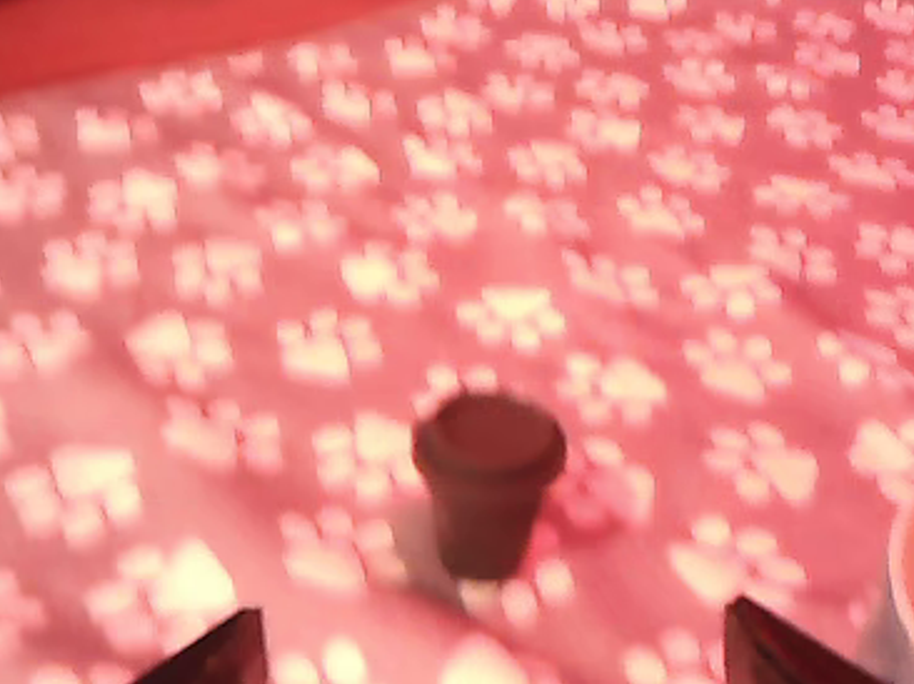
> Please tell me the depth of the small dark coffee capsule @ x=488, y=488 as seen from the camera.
The small dark coffee capsule @ x=488, y=488 sits about 24.8 centimeters away.
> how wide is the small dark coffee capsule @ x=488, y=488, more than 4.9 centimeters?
No.
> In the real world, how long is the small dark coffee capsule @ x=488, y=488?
Roughly 4.5 centimeters.
